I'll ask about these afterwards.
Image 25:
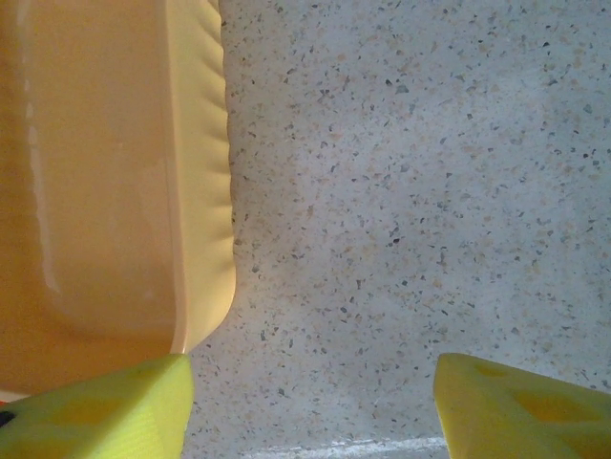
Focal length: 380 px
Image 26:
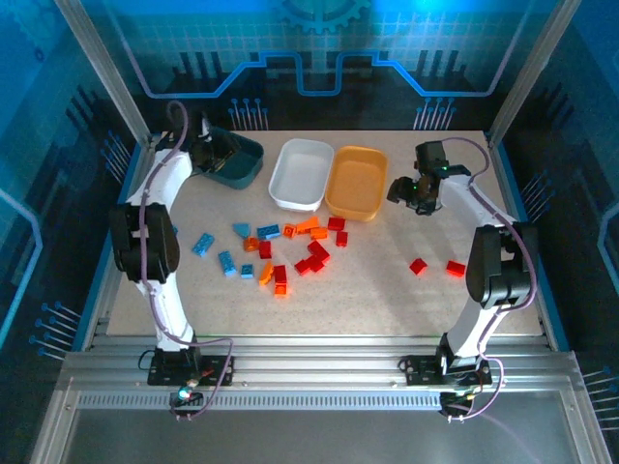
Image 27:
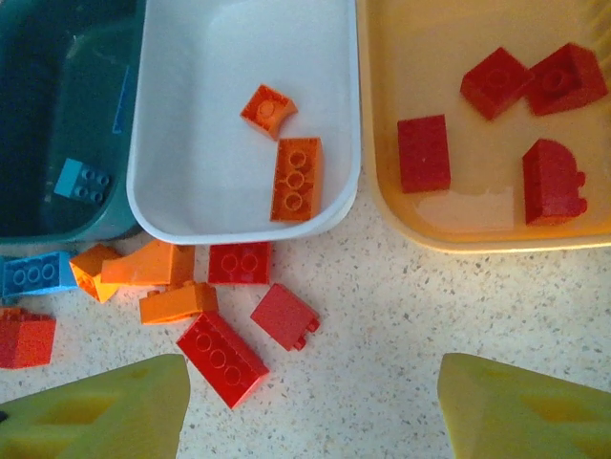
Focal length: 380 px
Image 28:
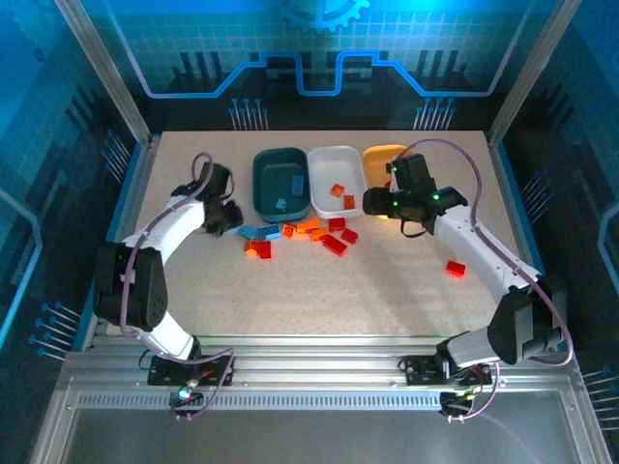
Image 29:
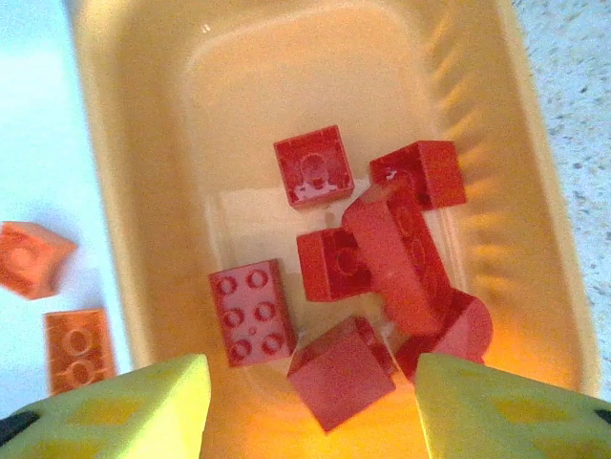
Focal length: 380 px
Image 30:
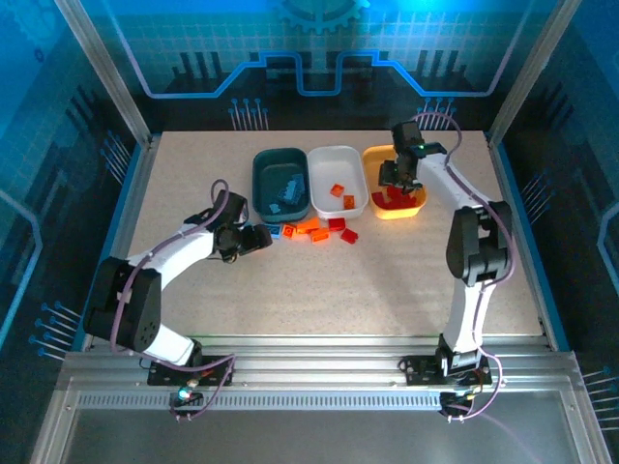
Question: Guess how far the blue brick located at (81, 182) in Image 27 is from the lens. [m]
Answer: approximately 0.319 metres

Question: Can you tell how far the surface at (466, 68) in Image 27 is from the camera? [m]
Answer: approximately 0.272 metres

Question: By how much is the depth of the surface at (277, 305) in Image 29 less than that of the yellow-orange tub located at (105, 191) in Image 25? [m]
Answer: 0.034 metres

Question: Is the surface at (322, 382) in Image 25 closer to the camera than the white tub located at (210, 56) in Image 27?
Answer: yes

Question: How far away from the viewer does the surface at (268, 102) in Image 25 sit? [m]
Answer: approximately 0.186 metres

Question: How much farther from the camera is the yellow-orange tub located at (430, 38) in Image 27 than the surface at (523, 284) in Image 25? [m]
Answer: 0.121 metres

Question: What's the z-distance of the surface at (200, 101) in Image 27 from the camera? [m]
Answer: approximately 0.328 metres

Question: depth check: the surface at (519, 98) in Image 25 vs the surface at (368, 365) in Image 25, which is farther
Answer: the surface at (368, 365) in Image 25

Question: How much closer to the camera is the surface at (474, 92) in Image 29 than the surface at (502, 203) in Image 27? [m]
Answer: 0.090 metres

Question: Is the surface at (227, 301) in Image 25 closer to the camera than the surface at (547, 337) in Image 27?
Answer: yes

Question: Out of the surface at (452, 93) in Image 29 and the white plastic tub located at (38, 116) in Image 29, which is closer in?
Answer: the surface at (452, 93) in Image 29

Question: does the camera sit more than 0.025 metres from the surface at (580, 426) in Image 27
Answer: yes

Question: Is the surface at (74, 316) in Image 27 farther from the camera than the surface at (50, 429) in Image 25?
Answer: yes

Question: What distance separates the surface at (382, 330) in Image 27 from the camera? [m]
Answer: approximately 0.259 metres

